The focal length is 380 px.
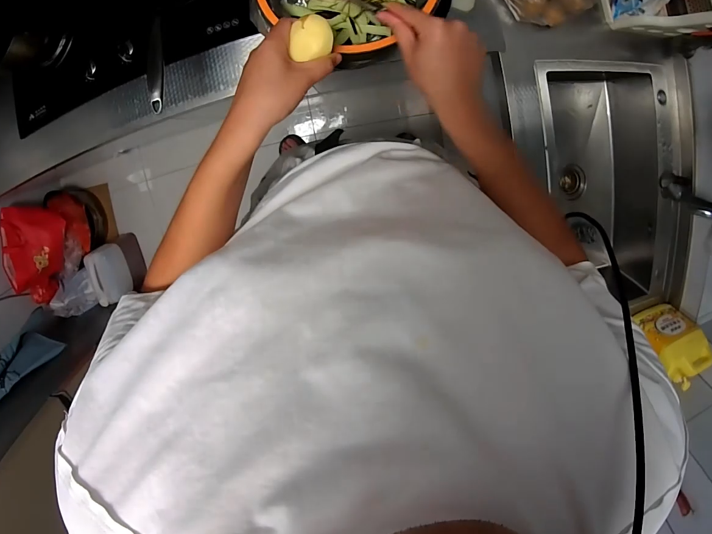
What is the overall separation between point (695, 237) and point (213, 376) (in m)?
1.15

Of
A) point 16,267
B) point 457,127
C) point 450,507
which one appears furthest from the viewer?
point 16,267

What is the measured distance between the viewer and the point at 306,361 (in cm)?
22.1

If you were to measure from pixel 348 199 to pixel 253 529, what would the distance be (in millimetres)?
285

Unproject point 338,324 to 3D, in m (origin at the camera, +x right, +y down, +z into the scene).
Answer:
(-0.011, 0.037, 0.237)

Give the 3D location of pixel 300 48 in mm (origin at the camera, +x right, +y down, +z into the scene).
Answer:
(-58, -229, 344)

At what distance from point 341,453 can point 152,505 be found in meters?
0.11

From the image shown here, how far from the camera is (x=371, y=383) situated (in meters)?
0.21

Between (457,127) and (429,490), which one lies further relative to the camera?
(457,127)

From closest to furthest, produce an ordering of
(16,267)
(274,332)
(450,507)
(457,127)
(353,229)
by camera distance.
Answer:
(450,507) → (274,332) → (353,229) → (457,127) → (16,267)

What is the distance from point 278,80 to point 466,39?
0.648 ft

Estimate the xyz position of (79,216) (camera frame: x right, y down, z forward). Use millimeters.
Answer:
(-1141, -197, 1237)

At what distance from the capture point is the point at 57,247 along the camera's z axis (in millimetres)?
1160

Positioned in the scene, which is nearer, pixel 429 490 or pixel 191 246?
pixel 429 490

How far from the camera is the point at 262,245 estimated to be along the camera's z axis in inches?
11.39

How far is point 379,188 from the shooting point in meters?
0.36

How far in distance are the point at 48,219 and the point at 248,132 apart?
55.18 inches

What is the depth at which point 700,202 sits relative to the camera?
697mm

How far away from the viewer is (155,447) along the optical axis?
181 millimetres

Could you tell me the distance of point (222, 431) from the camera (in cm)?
18.9

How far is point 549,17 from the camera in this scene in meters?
0.57

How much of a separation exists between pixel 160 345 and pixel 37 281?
1.41 m

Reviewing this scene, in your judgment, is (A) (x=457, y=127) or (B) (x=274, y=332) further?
(A) (x=457, y=127)
